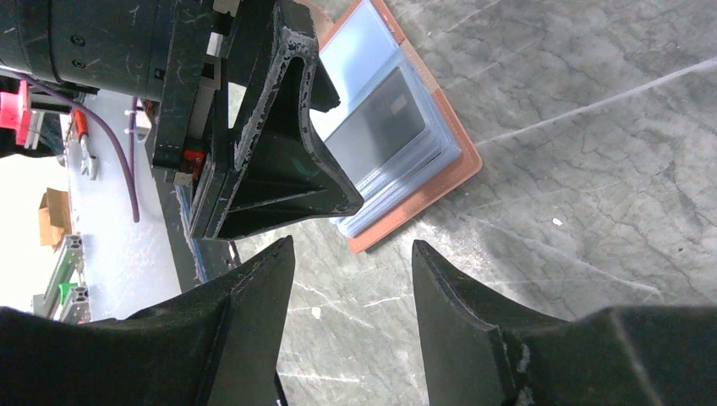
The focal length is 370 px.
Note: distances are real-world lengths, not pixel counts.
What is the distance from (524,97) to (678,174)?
0.242ft

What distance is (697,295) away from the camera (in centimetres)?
14.0

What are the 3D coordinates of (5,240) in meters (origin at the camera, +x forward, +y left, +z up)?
(2.247, 2.223, -0.243)

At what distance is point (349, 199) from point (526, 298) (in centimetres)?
10.0

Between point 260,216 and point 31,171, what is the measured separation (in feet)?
10.88

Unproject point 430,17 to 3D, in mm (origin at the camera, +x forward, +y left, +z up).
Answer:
(226, -41, 114)

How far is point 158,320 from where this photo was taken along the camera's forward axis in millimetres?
67

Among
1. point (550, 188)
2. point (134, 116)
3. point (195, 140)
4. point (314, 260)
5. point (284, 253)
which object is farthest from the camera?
point (134, 116)

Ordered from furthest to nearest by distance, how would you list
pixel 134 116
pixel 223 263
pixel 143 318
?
pixel 134 116 > pixel 223 263 > pixel 143 318

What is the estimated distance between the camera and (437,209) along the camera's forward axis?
0.22 m

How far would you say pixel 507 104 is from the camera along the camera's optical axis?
0.631ft

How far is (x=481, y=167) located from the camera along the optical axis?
20.0cm

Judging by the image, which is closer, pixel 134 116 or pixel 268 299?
pixel 268 299

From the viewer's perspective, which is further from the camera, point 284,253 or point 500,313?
point 284,253

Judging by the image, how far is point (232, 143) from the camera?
5.09 inches

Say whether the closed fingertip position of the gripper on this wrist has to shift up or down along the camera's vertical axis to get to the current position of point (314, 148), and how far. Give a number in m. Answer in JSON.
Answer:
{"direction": "up", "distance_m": 0.038}

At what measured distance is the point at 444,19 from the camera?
0.721ft

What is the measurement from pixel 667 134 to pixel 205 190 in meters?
0.18

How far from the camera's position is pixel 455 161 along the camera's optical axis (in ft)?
0.65

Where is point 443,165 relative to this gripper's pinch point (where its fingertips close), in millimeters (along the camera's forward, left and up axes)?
(49, -48, 38)

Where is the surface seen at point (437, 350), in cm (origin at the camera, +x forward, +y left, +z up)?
(9.2, -1.8, -3.8)

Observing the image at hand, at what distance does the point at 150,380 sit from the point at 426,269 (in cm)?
7.4

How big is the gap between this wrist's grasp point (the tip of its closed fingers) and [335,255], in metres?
0.12

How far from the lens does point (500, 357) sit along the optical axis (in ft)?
0.16

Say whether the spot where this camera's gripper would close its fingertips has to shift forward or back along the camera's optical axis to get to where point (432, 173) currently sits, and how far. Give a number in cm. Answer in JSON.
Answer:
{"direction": "forward", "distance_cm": 5.3}

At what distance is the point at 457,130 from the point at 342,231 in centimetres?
9.5
